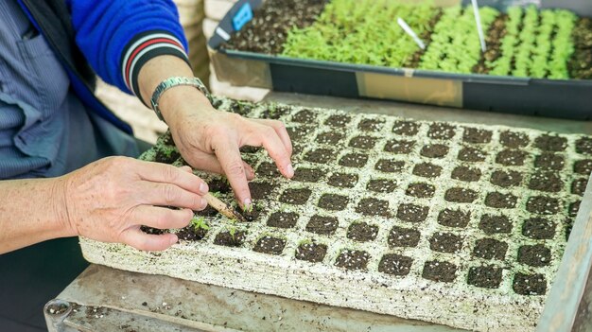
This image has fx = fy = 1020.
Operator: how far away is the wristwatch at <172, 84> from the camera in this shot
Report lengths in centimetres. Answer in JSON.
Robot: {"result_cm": 126.9}
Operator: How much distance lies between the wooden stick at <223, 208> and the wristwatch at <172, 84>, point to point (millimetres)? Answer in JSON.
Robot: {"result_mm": 205}
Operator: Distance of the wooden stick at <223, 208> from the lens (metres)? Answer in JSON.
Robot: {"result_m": 1.148}
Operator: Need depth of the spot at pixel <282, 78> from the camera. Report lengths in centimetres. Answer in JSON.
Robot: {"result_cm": 150.8}
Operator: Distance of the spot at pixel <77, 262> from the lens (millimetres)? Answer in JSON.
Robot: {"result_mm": 1284}
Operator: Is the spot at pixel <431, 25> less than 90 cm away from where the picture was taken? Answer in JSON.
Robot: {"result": false}
